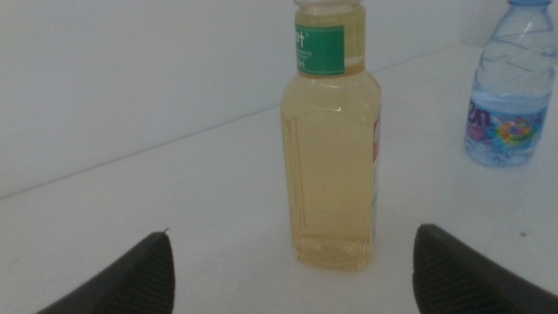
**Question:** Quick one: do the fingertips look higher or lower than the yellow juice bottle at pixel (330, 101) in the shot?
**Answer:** In the shot, the fingertips appear lower than the yellow juice bottle at pixel (330, 101).

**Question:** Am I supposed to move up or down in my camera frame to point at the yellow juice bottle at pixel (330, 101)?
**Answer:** In the wrist camera frame, the gripper points at the yellow juice bottle by going up.

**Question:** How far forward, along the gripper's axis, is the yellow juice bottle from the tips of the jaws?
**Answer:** The axial distance from the jaws to the yellow juice bottle is 12.2cm.

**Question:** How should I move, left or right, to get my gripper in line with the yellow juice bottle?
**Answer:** To bring the tool in line with the yellow juice bottle, nudge it right.

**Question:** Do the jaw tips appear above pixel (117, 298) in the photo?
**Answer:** Yes.

